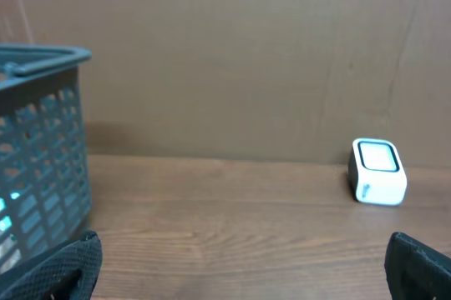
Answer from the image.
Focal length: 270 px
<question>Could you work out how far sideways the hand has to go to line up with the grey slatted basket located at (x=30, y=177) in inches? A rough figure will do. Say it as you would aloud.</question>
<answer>Nine inches to the left</answer>
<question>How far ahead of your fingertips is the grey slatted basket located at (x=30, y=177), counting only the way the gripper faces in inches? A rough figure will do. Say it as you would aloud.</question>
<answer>Seven inches</answer>
